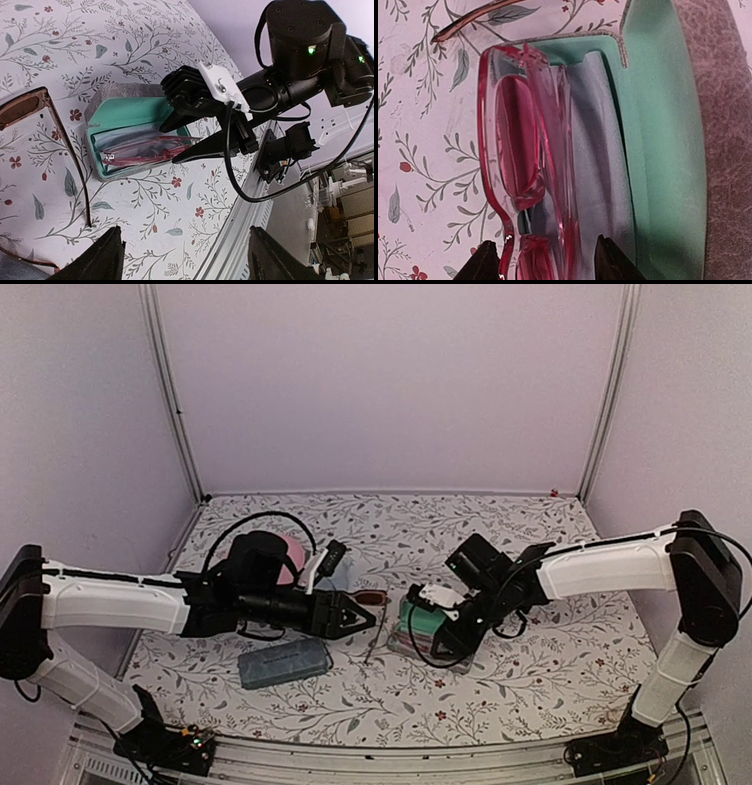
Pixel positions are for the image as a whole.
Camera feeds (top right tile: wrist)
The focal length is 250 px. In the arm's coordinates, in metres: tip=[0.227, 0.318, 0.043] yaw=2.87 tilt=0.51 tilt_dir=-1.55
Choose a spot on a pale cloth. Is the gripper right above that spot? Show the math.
Pale cloth: pixel (601, 163)
Where the gripper would land: (552, 235)
Error right in the image ~ 0.024 m
Error up in the image ~ 0.035 m
Image right, in the arm's axes = (cos(yaw), sin(yaw)) = (cos(2.87), sin(2.87)) = (-0.963, 0.268)
Image up, in the arm's axes = (-sin(yaw), cos(yaw)) = (-0.268, -0.963)
Move = error right * image right + error up * image up = 0.024 * (-0.963, 0.268) + 0.035 * (-0.268, -0.963) = (-0.032, -0.027) m
Target = tip + move = (0.227, 0.318) + (-0.032, -0.027) = (0.195, 0.291) m
Distance to move = sqrt((-0.032)**2 + (-0.027)**2) = 0.042 m
Lined up (within 0.02 m)? 0.042 >= 0.02, so no
